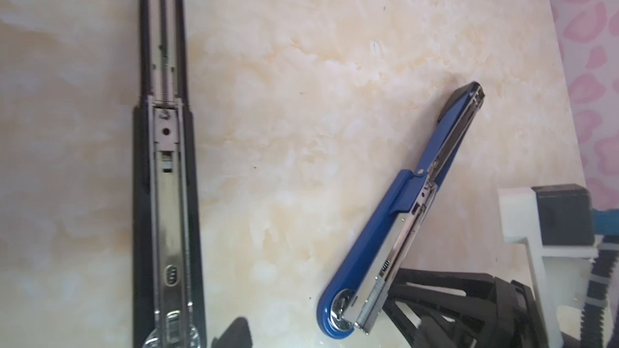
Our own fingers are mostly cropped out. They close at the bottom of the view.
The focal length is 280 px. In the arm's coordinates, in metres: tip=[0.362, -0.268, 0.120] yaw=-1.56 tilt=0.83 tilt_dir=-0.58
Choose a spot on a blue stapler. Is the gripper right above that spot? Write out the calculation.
Blue stapler: pixel (354, 296)
Spot straight below the gripper: (242, 284)
Offset right in the image ≈ 0.081 m
Offset up in the image ≈ -0.013 m
Image right, in the arm's axes = (cos(yaw), sin(yaw)) = (cos(-1.56), sin(-1.56)) = (0.011, -1.000)
Image up, in the arm's axes = (-sin(yaw), cos(yaw)) = (1.000, 0.011)
Move = offset right * image right + offset up * image up = 0.081 * (0.011, -1.000) + (-0.013) * (1.000, 0.011) = (-0.012, -0.081) m
New position = tip + move = (0.362, -0.268) + (-0.012, -0.081) = (0.350, -0.349) m
Distance to move = sqrt((-0.012)^2 + (-0.081)^2) = 0.082 m
Lined up (within 0.02 m)? 0.082 >= 0.02, so no
